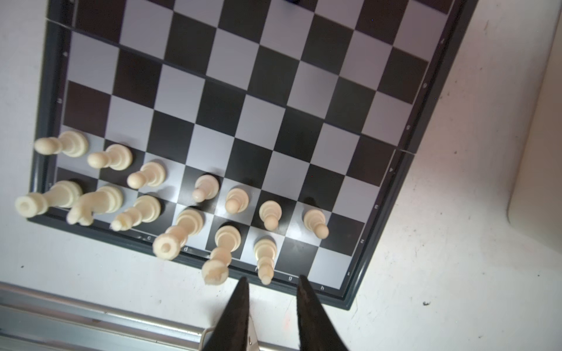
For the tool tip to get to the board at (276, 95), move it 0.5 cm to the right, 7.3 cm up and 7.7 cm forward.
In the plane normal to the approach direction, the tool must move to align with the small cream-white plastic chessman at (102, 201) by 10.6 cm to the left and 1.7 cm up.
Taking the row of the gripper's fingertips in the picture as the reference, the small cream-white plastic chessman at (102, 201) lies above it.
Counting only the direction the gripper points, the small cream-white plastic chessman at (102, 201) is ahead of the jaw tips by 4.4 cm.
